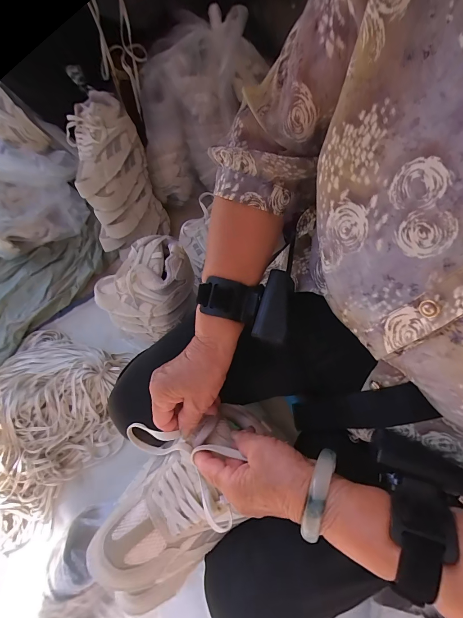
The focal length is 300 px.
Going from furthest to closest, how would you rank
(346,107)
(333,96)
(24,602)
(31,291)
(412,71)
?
(31,291) → (24,602) → (333,96) → (346,107) → (412,71)

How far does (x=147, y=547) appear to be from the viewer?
29.7 centimetres

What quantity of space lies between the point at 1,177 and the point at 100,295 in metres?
0.598

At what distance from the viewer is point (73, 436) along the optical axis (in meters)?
0.729

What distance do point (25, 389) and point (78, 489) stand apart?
0.867 feet

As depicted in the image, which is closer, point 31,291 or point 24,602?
point 24,602

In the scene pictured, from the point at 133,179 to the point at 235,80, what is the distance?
0.386 meters

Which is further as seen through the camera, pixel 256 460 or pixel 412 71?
pixel 256 460

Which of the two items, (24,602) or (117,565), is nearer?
(117,565)

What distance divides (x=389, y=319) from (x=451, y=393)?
2.14 inches

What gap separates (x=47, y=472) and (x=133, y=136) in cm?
81.6

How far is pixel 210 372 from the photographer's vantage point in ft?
0.928

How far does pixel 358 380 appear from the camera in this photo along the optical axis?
266mm

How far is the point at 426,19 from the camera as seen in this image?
0.462 ft

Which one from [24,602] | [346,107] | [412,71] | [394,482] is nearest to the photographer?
[412,71]

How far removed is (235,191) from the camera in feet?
0.864

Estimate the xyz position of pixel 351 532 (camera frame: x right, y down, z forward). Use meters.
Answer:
(0.081, 0.152, 0.202)

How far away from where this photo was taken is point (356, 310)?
0.208 meters

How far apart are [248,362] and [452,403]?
206 mm

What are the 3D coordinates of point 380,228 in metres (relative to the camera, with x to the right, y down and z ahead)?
(0.094, -0.051, 0.188)

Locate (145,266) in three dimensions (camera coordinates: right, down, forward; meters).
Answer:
(-0.146, -0.072, 0.506)

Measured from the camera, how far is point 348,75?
0.166 metres

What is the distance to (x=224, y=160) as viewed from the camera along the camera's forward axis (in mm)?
260
